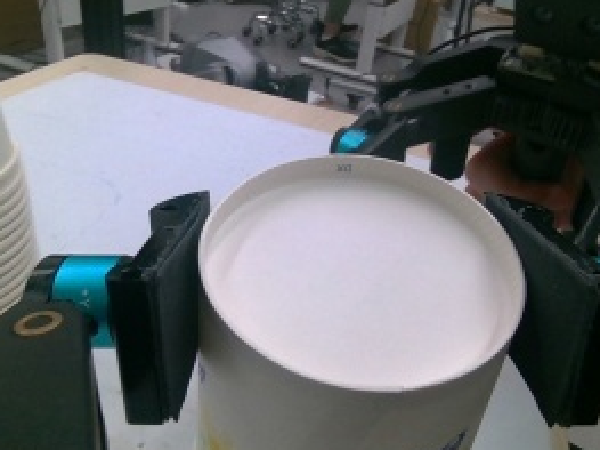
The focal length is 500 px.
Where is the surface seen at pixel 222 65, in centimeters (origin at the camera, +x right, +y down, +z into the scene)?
(-30.1, -62.0, 191.9)

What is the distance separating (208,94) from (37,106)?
0.649ft

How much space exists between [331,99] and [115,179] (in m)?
2.073

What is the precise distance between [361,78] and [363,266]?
2.672m

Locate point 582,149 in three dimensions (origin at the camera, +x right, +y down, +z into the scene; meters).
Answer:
(0.105, -0.028, 0.183)

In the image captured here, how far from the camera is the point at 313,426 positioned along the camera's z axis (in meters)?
0.068

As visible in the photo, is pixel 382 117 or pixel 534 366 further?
pixel 382 117

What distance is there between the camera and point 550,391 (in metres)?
0.078

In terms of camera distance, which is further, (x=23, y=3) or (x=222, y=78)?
(x=23, y=3)

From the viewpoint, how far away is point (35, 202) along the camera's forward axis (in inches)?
13.90

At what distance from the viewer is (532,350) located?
8.3 cm

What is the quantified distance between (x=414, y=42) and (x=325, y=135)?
304.9cm

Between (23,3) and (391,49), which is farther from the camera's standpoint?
(391,49)

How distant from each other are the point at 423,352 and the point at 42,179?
0.377 m

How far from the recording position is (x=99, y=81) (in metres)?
0.556

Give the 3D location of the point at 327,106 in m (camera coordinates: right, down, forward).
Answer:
(0.126, -0.547, 2.285)

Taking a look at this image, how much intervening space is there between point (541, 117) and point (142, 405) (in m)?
0.183

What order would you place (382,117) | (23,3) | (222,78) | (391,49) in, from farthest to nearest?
(391,49) → (23,3) → (222,78) → (382,117)

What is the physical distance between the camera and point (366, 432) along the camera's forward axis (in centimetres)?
6.7

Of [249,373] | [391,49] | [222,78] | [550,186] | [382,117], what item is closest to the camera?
[249,373]

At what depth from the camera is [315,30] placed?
329.4cm

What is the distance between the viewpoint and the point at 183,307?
3.23 inches

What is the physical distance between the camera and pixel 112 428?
0.728 ft
